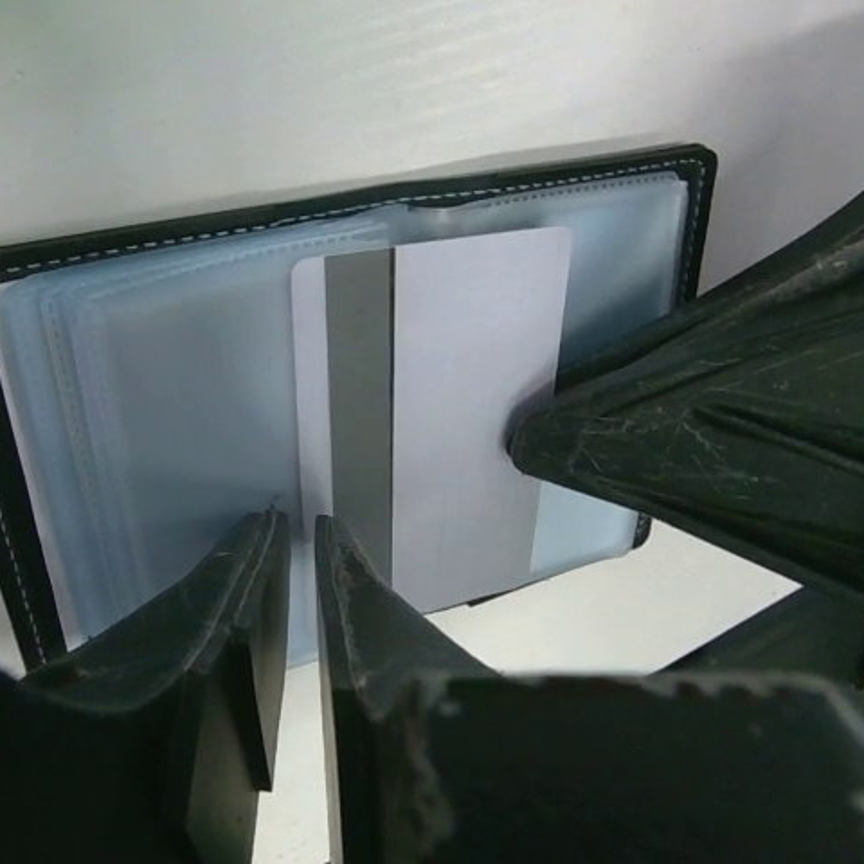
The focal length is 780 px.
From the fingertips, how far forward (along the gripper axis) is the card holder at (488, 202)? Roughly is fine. Roughly 46 millimeters ahead of the tips.
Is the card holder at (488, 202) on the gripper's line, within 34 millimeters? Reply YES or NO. NO
